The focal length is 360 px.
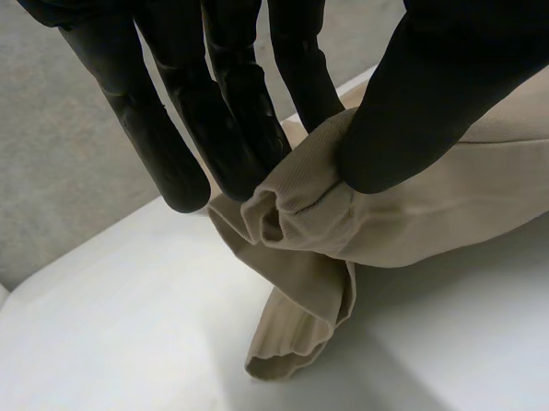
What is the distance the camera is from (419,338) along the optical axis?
0.677ft

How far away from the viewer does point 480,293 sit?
0.213m

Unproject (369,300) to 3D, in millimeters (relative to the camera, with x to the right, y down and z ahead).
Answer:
(66, 66, 248)

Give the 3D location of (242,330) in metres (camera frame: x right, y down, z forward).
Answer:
(-0.024, 0.097, 0.279)

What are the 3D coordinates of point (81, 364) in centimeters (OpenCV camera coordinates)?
(-18.0, 14.9, 33.9)

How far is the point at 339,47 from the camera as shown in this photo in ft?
2.643

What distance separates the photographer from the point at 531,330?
182mm

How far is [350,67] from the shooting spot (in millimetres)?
828

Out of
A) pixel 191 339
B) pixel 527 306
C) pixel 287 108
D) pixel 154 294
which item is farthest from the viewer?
pixel 287 108

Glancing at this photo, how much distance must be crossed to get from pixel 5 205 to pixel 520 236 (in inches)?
30.42

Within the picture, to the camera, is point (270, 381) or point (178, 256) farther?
point (178, 256)

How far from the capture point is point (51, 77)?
24.73 inches

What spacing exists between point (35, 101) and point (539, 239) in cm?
73.7

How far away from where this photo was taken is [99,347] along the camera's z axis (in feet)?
1.152

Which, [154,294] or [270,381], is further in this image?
[154,294]

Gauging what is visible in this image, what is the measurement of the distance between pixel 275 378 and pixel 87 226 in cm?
61.4

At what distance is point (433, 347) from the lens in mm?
198

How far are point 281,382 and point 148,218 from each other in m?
0.487

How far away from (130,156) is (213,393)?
57.1 cm

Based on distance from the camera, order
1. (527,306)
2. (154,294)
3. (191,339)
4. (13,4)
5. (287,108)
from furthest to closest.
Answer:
(287,108) > (13,4) > (154,294) > (191,339) > (527,306)

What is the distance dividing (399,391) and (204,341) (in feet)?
0.524

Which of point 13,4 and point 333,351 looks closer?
point 333,351

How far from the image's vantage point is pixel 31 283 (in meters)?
0.650
